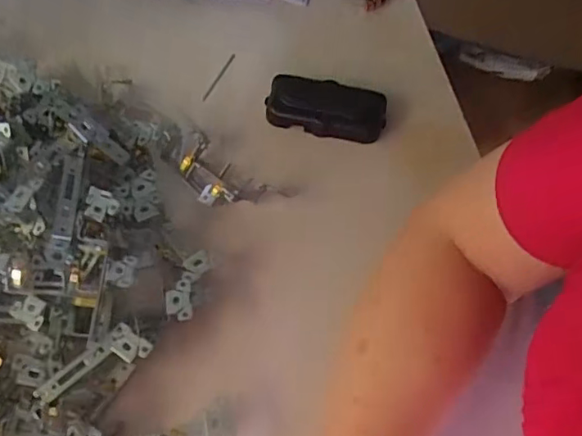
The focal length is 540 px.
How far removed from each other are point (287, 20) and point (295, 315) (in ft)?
1.06

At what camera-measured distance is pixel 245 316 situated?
0.42 meters

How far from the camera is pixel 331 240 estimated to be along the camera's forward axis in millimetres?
457

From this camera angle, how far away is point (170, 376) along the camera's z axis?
16.37 inches

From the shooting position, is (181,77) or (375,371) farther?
(181,77)

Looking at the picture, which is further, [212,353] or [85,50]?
[85,50]

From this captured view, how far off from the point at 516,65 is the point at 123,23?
2.276ft

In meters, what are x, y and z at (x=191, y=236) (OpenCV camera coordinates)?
(-0.080, 0.015, 0.441)

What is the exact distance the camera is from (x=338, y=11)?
0.57 metres

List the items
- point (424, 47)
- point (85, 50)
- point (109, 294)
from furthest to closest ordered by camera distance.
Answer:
1. point (85, 50)
2. point (424, 47)
3. point (109, 294)

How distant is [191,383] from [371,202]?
0.21 metres

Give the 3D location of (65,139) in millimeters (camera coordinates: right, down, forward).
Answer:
(-180, -62, 437)

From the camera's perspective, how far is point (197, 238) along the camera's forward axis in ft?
1.44

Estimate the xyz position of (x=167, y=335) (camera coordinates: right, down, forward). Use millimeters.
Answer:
(-94, 90, 417)

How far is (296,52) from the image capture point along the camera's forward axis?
60.0 centimetres

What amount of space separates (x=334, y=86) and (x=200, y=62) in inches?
8.19

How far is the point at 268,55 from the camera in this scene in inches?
23.57

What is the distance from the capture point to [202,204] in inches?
17.80

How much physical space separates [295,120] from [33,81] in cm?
22.7

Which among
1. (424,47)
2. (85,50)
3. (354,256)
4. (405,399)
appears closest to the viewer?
(405,399)

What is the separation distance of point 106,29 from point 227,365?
40.9cm

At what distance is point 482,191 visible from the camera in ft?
1.23

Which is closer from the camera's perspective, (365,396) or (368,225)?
(365,396)
